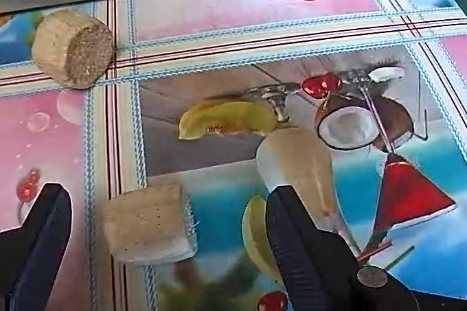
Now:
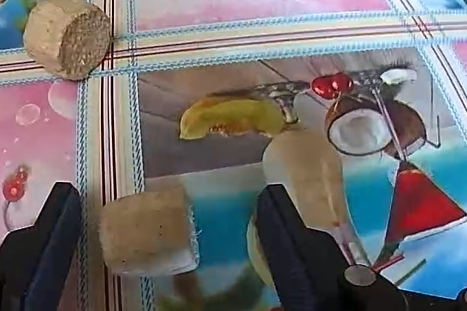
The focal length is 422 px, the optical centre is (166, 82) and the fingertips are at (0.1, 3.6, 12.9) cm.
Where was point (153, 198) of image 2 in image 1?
[153, 193]
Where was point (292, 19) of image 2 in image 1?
[284, 24]
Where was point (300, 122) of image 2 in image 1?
[291, 121]
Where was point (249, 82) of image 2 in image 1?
[243, 85]
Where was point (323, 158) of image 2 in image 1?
[313, 153]
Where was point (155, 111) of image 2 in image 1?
[156, 115]
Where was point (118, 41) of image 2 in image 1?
[120, 51]
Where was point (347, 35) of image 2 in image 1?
[337, 37]
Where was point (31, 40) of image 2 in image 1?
[39, 53]
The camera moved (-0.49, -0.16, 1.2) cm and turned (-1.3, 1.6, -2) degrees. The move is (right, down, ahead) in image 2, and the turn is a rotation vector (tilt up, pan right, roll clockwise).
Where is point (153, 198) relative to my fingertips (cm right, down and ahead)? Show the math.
In image 1: (153, 193)
Lens distortion: small
Without the rotation = (153, 193) rotated by (1.3, -1.6, 2) degrees = (138, 182)
Parallax in y = 182 - 198 = -16 px
Pixels from centre = 182 - 82 = 100 px
Depth = (focal length * move down - pixels from centre * move ahead) / parallax = (422 * (-0.16) - 100 * 1.2) / (-16) = (-67.52 - 120) / (-16) = -187.52 / (-16) = 11.7 cm
Right of the camera = (x - centre x) * depth / focal length = (153 - 166) * 11.7 / 422 = -0.4 cm
Down from the camera = (y - centre y) * depth / focal length = (198 - 82) * 11.7 / 422 = 3.2 cm
Offset = (right, down, depth) - fingertips = (-0.4, 3.2, 11.7) - (0.1, 3.6, 12.9) = (-0.5, -0.4, -1.2) cm
Would the fingertips close on that exact spot? yes
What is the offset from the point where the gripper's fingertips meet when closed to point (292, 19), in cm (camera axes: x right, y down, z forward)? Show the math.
In image 1: (284, 24)
Lens distortion: small
Without the rotation = (284, 24) rotated by (1.3, -1.6, 2) degrees = (274, 19)
Parallax in x = 274 - 292 = -18 px
Pixels from centre = 274 - 166 = 108 px
Depth = (focal length * move right - pixels from centre * move ahead) / parallax = (422 * (-0.49) - 108 * 1.2) / (-18) = (-206.78 - 129.6) / (-18) = -336.38 / (-18) = 18.7 cm
Right of the camera: about 5.8 cm
Down from the camera: about -2.9 cm
Offset = (right, down, depth) - fingertips = (5.8, -2.9, 18.7) - (0.1, 3.6, 12.9) = (5.7, -6.5, 5.8) cm
Would the fingertips close on that exact spot? no
